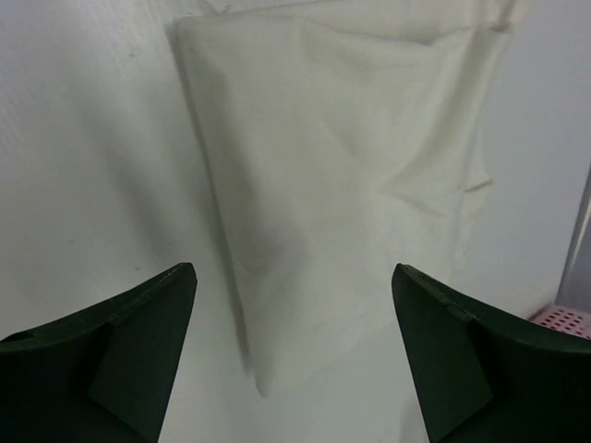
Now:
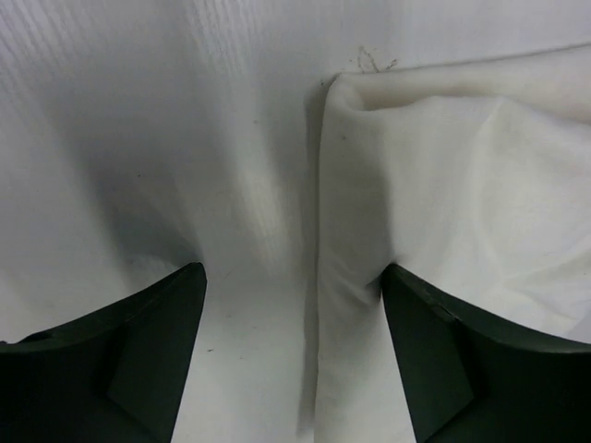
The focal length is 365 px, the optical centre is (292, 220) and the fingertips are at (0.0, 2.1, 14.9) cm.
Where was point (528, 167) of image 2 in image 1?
[336, 68]
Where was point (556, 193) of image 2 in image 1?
[366, 88]
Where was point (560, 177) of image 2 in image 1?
[362, 74]
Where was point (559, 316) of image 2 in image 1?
[433, 215]
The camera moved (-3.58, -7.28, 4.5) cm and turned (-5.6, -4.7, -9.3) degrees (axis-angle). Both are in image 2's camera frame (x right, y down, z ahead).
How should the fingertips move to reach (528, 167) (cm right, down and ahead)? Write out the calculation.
Same point in image 1: (336, 68)
Lens distortion: small
Without the rotation = (336, 68) rotated by (5.6, 4.7, 9.3) degrees = (398, 34)
Disparity in y = 34 - 167 = -133 px
Pixels from centre = 34 - 220 = -186 px
Depth = (focal length * move down - pixels from centre * move ahead) / disparity = (365 * (-7.28) - (-186) * 4.5) / (-133) = (-2657.2 - (-837)) / (-133) = -1820.2 / (-133) = 13.7 cm
Right of the camera = (x - centre x) * depth / focal length = (528 - 292) * 13.7 / 365 = 8.9 cm
Down from the camera = (y - centre y) * depth / focal length = (167 - 220) * 13.7 / 365 = -2.0 cm
Offset = (right, down, depth) - fingertips = (8.9, -2.0, 13.7) - (0.0, 2.1, 14.9) = (8.9, -4.1, -1.2) cm
Would closing now pinch that exact spot? no
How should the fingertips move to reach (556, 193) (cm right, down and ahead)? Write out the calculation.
Same point in image 1: (366, 88)
Lens distortion: small
Without the rotation = (366, 88) rotated by (5.6, 4.7, 9.3) degrees = (426, 60)
Disparity in y = 60 - 193 = -133 px
Pixels from centre = 60 - 220 = -160 px
Depth = (focal length * move down - pixels from centre * move ahead) / disparity = (365 * (-7.28) - (-160) * 4.5) / (-133) = (-2657.2 - (-720)) / (-133) = -1937.2 / (-133) = 14.6 cm
Right of the camera = (x - centre x) * depth / focal length = (556 - 292) * 14.6 / 365 = 10.6 cm
Down from the camera = (y - centre y) * depth / focal length = (193 - 220) * 14.6 / 365 = -1.1 cm
Offset = (right, down, depth) - fingertips = (10.6, -1.1, 14.6) - (0.0, 2.1, 14.9) = (10.6, -3.2, -0.3) cm
Would closing now pinch that exact spot? no
